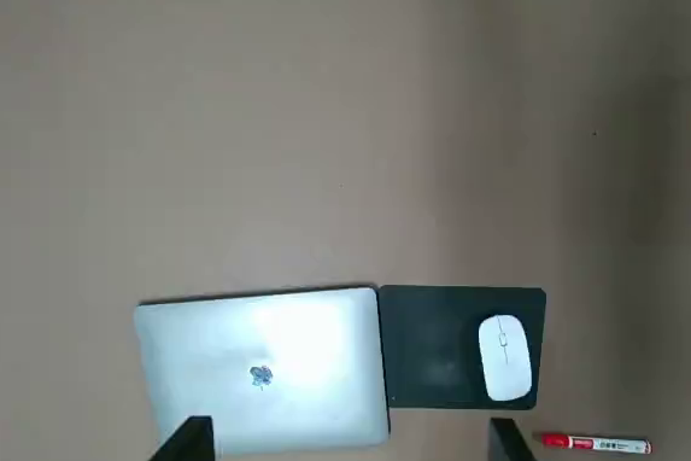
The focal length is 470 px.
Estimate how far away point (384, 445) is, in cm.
62.6
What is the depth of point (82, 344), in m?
0.602
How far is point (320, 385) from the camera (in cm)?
60.1
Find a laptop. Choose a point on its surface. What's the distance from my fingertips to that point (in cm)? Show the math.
Where the fingertips would meet: at (354, 424), depth ≈ 15.6 cm
Laptop: at (282, 367), depth ≈ 59.6 cm
Forward = object depth - fingertip depth = 59.6 - 15.6 = 44.0 cm
Right of the fingertips ≈ -11.5 cm
Down from the fingertips ≈ 7.1 cm
Total distance = √(forward² + right² + down²) = √(44.0² + (-11.5)² + 7.1²) = 46.0 cm
